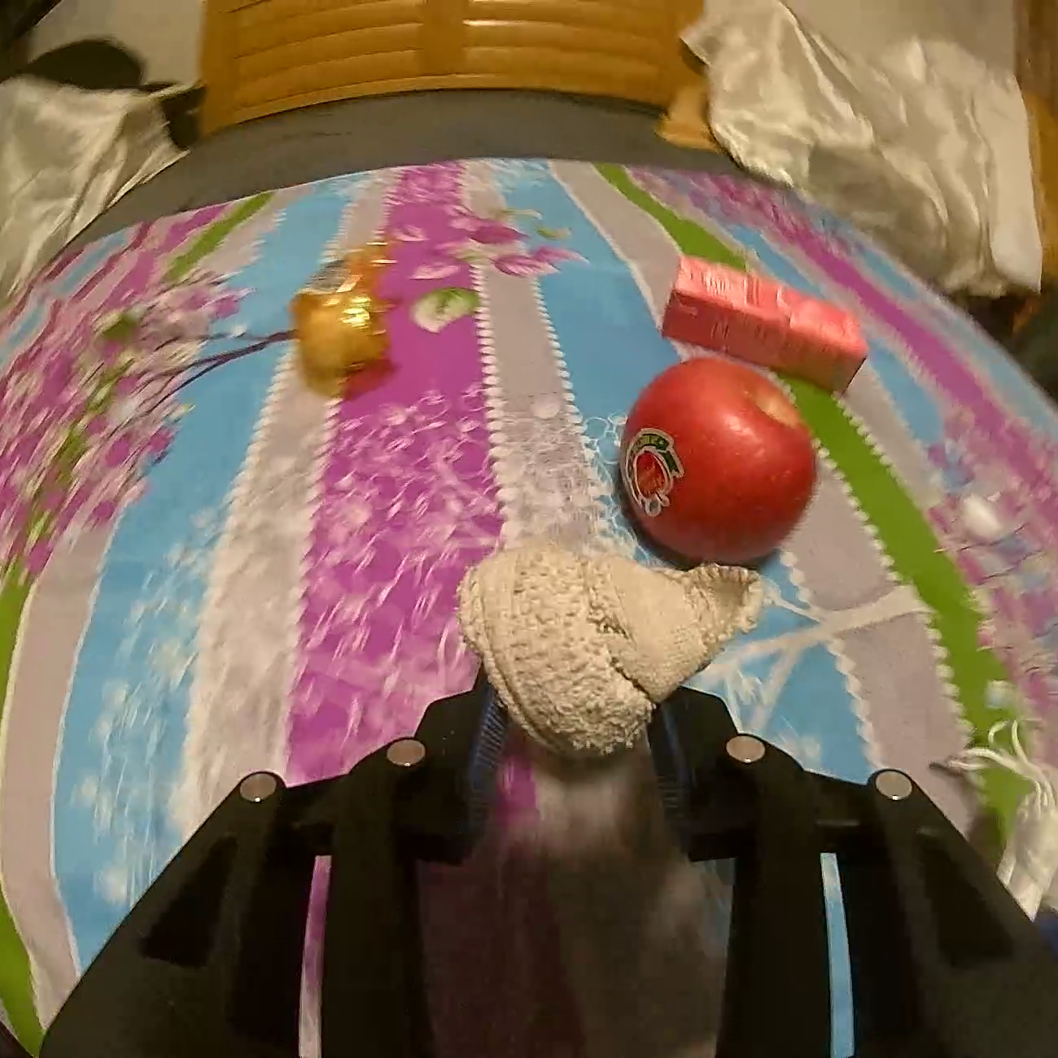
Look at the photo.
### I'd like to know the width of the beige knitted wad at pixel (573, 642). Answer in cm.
5 cm.

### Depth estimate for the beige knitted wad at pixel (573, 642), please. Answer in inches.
3 in.

